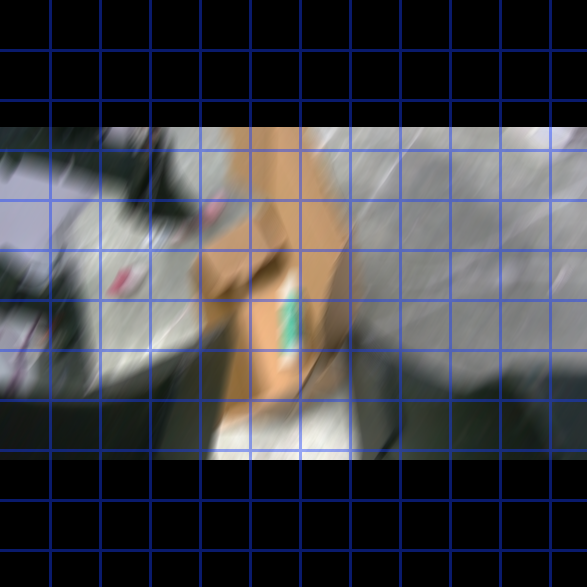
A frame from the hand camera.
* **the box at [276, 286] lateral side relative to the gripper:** Left
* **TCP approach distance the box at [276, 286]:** 132 mm
